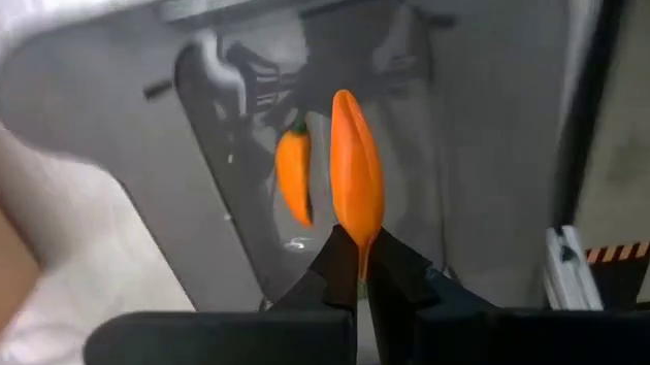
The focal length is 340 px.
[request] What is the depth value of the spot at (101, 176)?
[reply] 18.5cm.
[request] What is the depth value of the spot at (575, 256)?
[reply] 20.8cm.
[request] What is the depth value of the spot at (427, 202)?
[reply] 19.2cm.
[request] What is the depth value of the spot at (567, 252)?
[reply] 20.7cm.
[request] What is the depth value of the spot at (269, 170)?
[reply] 18.4cm.
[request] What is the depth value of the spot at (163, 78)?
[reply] 16.1cm.
